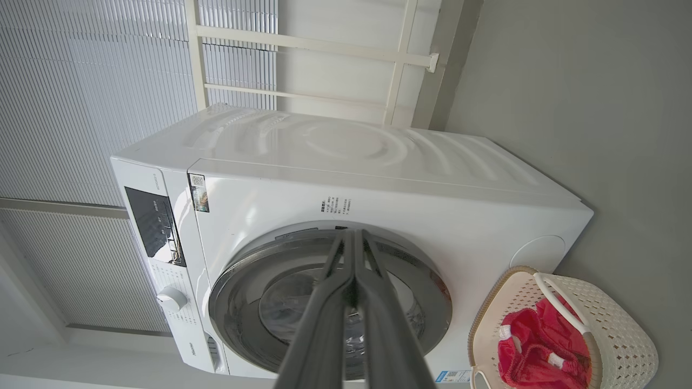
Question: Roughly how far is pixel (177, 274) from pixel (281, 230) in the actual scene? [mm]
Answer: 254

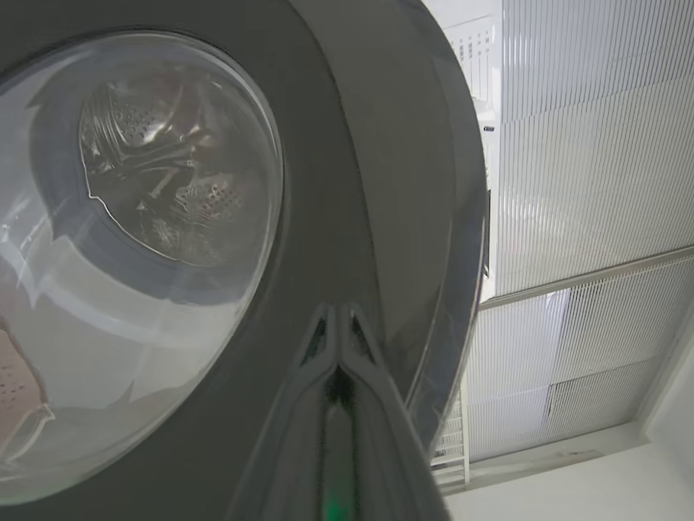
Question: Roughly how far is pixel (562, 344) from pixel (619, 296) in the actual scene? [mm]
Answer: 369

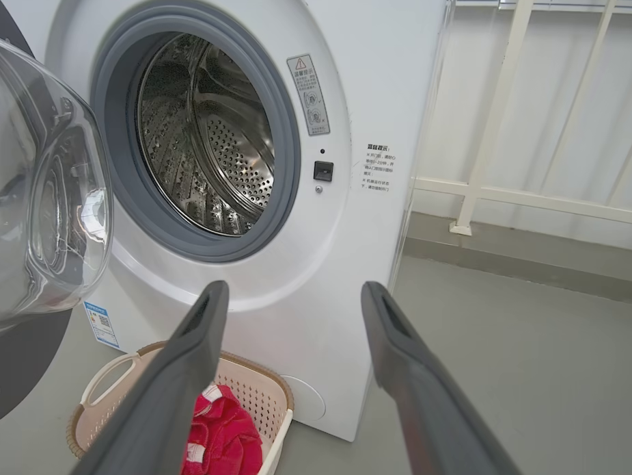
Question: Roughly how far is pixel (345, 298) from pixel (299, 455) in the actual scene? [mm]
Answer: 328

